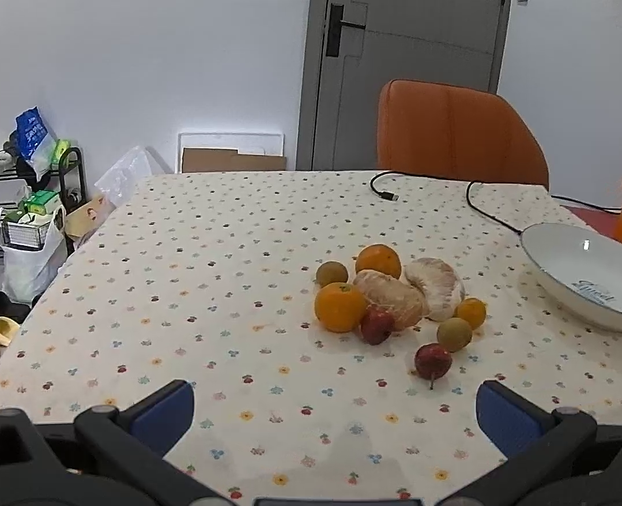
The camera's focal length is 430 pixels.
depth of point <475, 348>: 12.3 inches
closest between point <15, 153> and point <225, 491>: point <225, 491>
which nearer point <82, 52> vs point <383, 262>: point <383, 262>
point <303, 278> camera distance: 15.4 inches
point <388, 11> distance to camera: 63.1 inches
